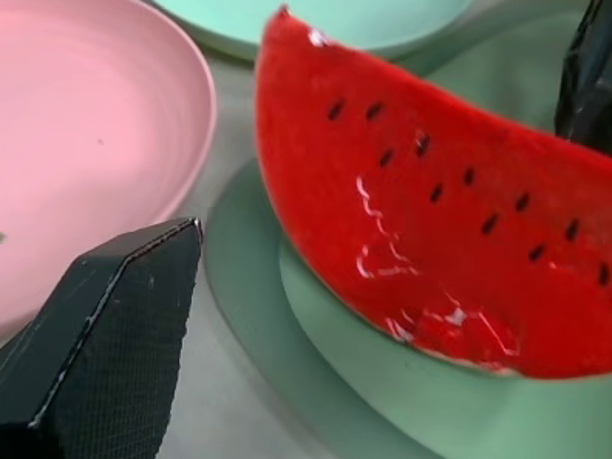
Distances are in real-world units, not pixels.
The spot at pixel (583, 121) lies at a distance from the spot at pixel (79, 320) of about 0.195 m.
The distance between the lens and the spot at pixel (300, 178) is 0.192 m.
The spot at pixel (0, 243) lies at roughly 0.219 m from the camera.
